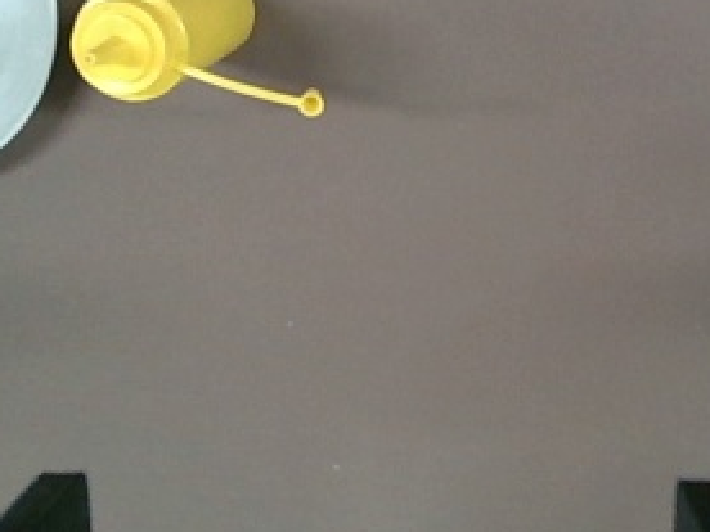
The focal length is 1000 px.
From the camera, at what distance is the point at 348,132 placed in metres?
0.550

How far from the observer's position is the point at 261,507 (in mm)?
643

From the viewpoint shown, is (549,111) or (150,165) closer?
(549,111)

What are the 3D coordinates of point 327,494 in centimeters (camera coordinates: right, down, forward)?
(-1.5, 13.8, 63.5)

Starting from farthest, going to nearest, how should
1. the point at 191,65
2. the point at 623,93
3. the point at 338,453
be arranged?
1. the point at 338,453
2. the point at 623,93
3. the point at 191,65

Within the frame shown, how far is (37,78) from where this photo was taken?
54.5cm

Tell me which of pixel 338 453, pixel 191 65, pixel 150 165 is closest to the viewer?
pixel 191 65

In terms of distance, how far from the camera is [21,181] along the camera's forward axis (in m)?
0.583

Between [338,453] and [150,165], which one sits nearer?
[150,165]

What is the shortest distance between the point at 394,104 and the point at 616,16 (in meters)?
0.129

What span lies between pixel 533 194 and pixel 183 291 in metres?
0.210

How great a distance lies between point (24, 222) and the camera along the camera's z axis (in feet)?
1.944

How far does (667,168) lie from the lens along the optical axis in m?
0.537

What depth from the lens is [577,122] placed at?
533mm

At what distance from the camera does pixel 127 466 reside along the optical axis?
0.643 metres

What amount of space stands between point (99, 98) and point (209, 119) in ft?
0.205

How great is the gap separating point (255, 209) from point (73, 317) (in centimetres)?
13.0

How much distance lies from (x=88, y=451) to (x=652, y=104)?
396 mm

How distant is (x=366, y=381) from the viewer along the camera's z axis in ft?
1.982

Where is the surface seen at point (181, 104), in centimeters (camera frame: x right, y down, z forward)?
(-9.5, -9.0, 55.6)

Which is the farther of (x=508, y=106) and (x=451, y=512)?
(x=451, y=512)

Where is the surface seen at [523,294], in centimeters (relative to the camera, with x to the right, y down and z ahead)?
(9.7, 1.6, 57.3)

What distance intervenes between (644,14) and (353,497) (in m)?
0.338
